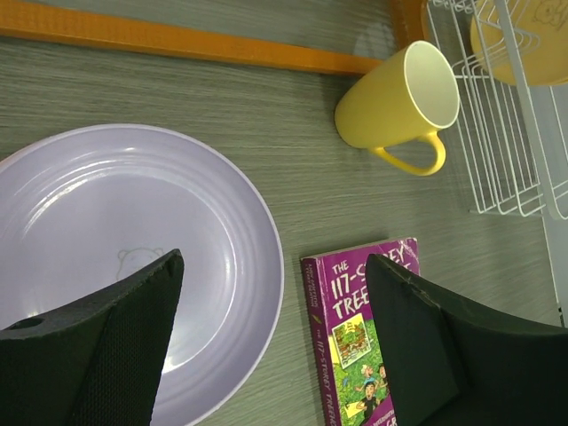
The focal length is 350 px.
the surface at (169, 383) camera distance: 23.6 cm
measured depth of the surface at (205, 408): 22.5 cm
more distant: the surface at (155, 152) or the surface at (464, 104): The surface at (464, 104)
